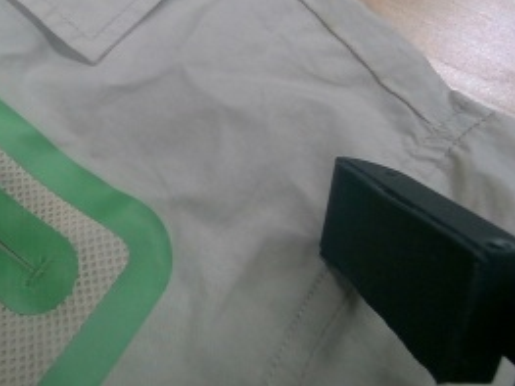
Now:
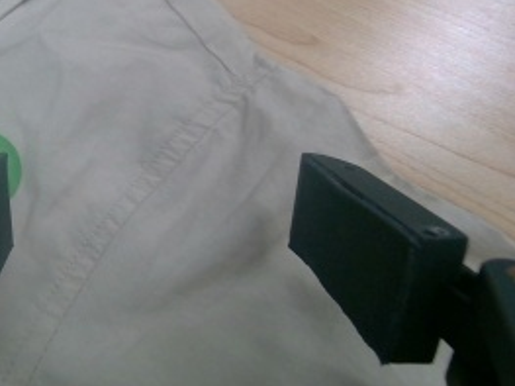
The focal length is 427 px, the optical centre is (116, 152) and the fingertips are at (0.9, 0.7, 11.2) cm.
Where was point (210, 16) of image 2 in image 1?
[385, 45]
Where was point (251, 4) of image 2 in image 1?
[424, 28]
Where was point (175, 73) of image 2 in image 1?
[351, 119]
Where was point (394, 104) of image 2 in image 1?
out of view
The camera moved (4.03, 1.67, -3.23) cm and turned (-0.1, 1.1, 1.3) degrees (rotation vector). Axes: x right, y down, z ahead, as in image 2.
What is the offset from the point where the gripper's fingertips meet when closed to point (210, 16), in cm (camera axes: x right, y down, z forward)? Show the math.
Same point in image 1: (385, 45)
Lens distortion: small
With the camera's turn undone = (385, 45) rotated by (0.1, -1.1, -1.3) degrees = (371, 40)
Disparity in x = 371 - 210 = 161 px
Pixels from centre = 371 - 116 = 255 px
Depth = (focal length * move right - pixels from centre * move ahead) / disparity = (427 * 4.03 - 255 * (-3.23)) / 161 = (1720.81 - (-823.65)) / 161 = 2544.46 / 161 = 15.8 cm
Right of the camera = (x - centre x) * depth / focal length = (210 - 116) * 15.8 / 427 = 3.5 cm
Down from the camera = (y - centre y) * depth / focal length = (16 - 152) * 15.8 / 427 = -5.0 cm
From the fingertips = (right, down, depth) - fingertips = (3.5, -5.0, 15.8) - (0.9, 0.7, 11.2) = (2.6, -5.7, 4.6) cm
Between the fingers? no
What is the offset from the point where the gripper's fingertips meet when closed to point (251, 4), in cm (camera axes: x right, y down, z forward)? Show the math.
Same point in image 1: (424, 28)
Lens distortion: small
With the camera's turn undone = (424, 28) rotated by (0.1, -1.1, -1.3) degrees = (409, 22)
Disparity in x = 409 - 251 = 158 px
Pixels from centre = 409 - 116 = 293 px
Depth = (focal length * move right - pixels from centre * move ahead) / disparity = (427 * 4.03 - 293 * (-3.23)) / 158 = (1720.81 - (-946.39)) / 158 = 2667.2 / 158 = 16.9 cm
Right of the camera = (x - centre x) * depth / focal length = (251 - 116) * 16.9 / 427 = 5.3 cm
Down from the camera = (y - centre y) * depth / focal length = (4 - 152) * 16.9 / 427 = -5.9 cm
From the fingertips = (right, down, depth) - fingertips = (5.3, -5.9, 16.9) - (0.9, 0.7, 11.2) = (4.4, -6.6, 5.7) cm
Between the fingers? no
